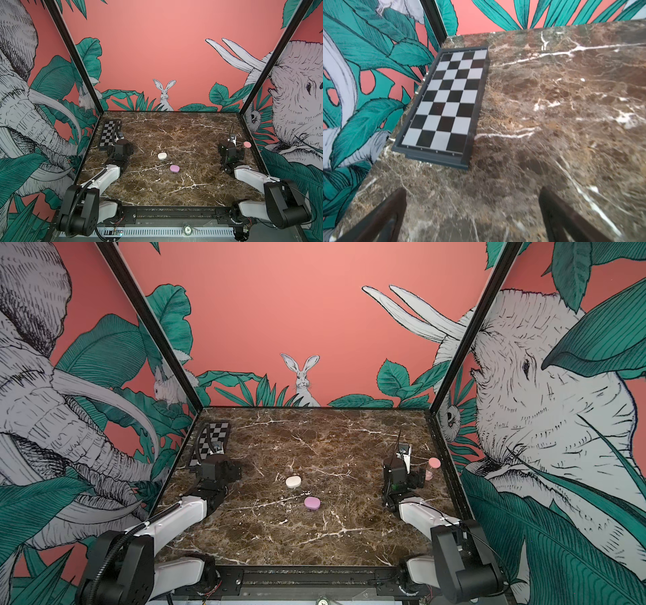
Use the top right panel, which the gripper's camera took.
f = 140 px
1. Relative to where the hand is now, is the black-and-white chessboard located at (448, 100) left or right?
left
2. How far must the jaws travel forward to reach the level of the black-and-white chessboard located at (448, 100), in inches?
6.9in
